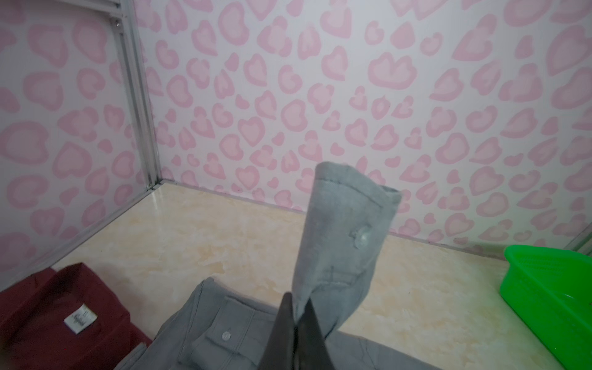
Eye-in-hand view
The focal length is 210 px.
The additional distance from the camera to point column 397, row 306, beyond the small white label at column 80, row 318, is 120 millimeters.
From the lens, point column 508, row 257 is about 430 millimeters away.
Straight-line distance, the small white label at column 80, row 318 to point column 397, row 306: 513 millimeters.
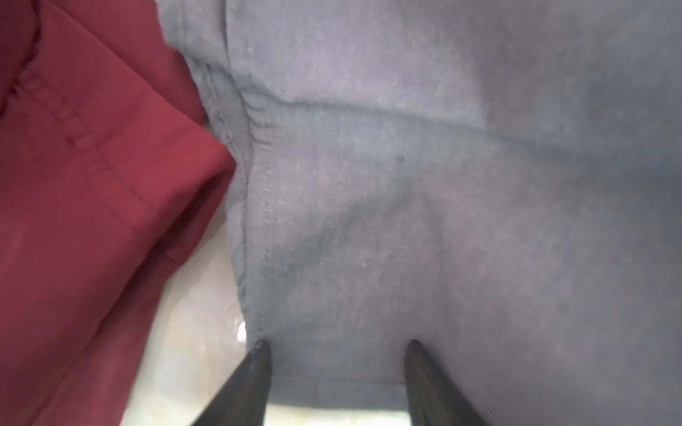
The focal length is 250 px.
From the lens, the maroon shirt at column 81, row 181 is about 70 millimeters away.
Straight-line distance, the maroon shirt at column 81, row 181 to point column 432, row 396: 113 millimeters.
